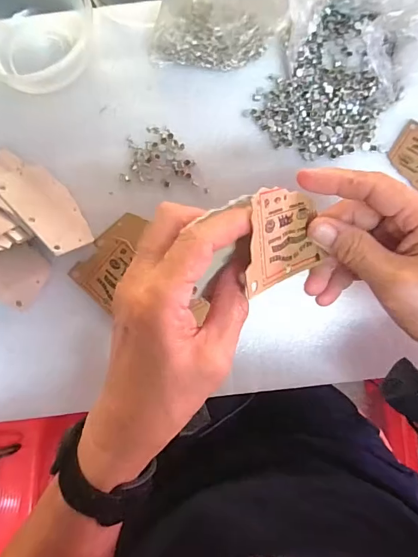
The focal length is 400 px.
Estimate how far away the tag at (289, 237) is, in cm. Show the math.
Edges: (262, 189), (262, 293)
True size ≈ 6.1 cm
Size in the image = 293 − 189 = 104 px
Distance from the camera = focal length × true size / size in the image = 400 × 6.1 / 104 = 23.5 cm
